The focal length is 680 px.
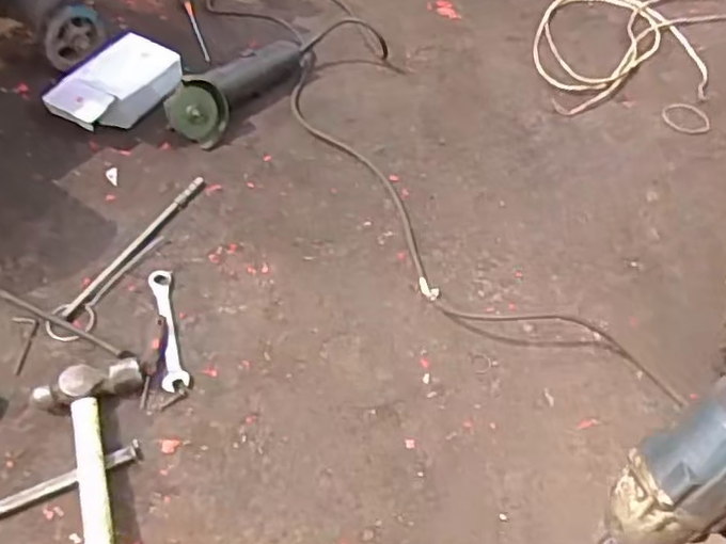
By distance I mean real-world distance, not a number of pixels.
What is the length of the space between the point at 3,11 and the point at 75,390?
0.824 metres

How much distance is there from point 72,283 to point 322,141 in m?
0.442

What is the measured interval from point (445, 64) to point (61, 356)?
821 mm

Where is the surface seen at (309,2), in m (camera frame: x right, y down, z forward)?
(-0.111, -0.556, 1.412)

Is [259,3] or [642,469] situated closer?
[642,469]

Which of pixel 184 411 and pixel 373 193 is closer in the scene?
pixel 184 411

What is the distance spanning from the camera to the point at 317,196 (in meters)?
1.046

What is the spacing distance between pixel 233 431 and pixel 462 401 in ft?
0.910

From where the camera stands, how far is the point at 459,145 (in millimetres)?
1124

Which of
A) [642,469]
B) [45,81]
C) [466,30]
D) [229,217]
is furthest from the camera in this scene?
[466,30]

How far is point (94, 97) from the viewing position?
41.68 inches

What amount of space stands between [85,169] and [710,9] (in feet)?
4.070

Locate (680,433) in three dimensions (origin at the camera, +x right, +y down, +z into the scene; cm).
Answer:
(19.7, 10.0, 42.5)

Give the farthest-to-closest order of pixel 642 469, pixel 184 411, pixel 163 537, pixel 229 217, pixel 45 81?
1. pixel 45 81
2. pixel 229 217
3. pixel 184 411
4. pixel 163 537
5. pixel 642 469

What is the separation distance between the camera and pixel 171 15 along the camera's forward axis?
4.335ft

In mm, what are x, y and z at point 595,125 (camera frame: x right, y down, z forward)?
(396, -251, 1169)

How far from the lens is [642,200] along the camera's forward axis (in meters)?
1.052

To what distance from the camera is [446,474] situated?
778mm

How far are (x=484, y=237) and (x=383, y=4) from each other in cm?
61.4

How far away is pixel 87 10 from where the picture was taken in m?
1.126

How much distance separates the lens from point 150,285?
90.8 centimetres

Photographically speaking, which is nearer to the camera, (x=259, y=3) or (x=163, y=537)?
(x=163, y=537)

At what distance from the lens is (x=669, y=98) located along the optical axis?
1197 mm
